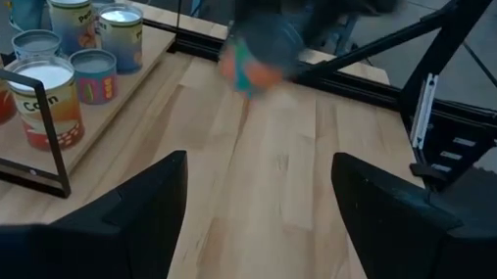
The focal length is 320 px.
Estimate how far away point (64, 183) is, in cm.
39.0
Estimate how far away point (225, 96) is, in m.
0.63
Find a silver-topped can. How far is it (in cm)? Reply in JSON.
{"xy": [121, 19], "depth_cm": 48.6}
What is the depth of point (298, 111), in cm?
64.5
